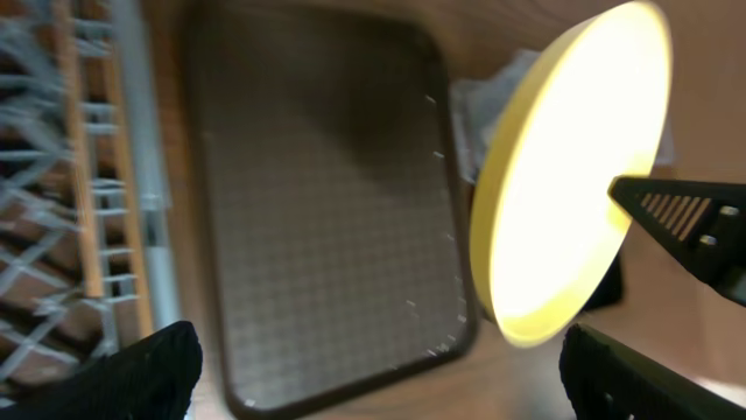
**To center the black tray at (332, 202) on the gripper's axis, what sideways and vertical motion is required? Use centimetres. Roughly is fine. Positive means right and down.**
[-4, 9]

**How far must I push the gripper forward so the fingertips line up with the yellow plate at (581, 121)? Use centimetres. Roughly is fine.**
15

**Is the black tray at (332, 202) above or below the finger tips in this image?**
above

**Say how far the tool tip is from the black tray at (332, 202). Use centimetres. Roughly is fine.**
30

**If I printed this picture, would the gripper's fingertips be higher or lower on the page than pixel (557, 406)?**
higher

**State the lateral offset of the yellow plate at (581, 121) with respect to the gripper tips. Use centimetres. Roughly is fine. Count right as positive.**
12

